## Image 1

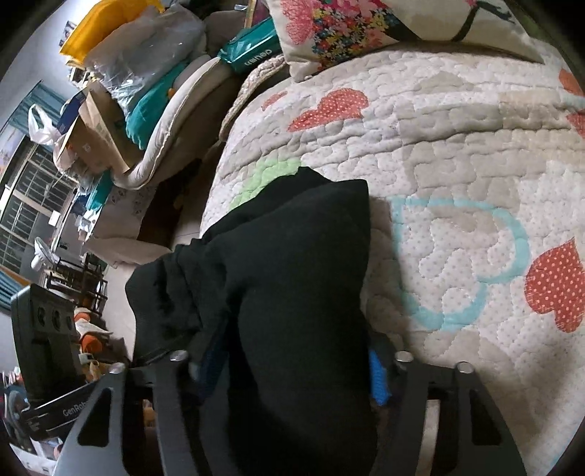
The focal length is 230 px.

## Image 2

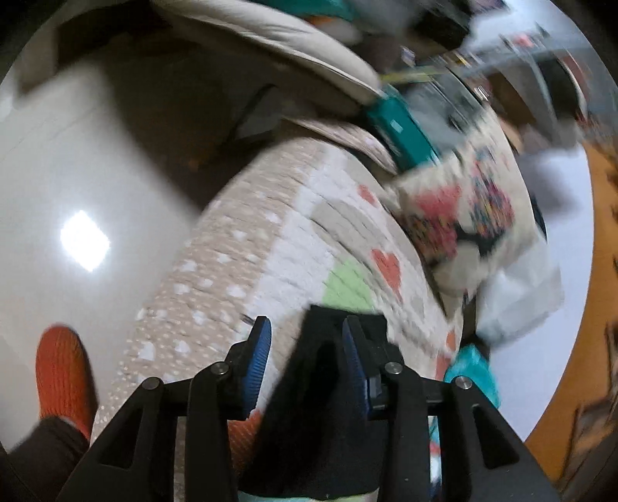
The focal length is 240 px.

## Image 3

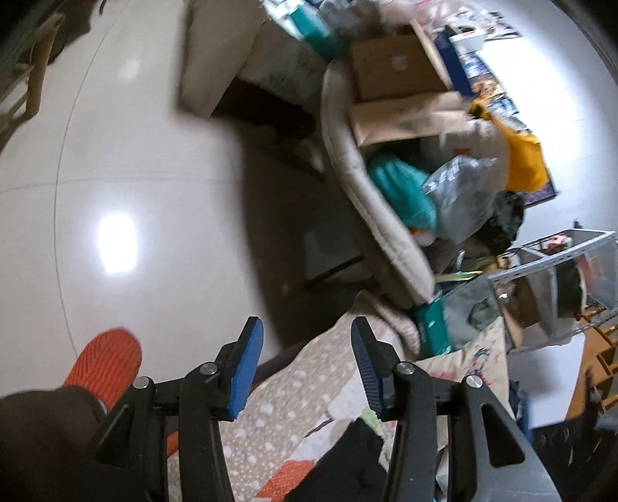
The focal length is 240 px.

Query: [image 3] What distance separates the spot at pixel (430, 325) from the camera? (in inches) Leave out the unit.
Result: 23.5
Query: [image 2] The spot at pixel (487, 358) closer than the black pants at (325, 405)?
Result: No.
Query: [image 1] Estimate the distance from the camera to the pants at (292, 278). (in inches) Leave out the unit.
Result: 4.0
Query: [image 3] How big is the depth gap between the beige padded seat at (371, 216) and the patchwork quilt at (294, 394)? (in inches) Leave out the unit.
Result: 8.7
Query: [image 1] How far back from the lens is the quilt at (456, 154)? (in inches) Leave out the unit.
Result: 4.7
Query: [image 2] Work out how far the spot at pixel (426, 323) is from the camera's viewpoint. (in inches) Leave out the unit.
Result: 17.4
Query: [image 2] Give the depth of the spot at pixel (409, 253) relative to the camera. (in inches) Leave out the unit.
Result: 17.0
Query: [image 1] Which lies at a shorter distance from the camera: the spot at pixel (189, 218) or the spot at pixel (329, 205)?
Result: spot at pixel (329, 205)
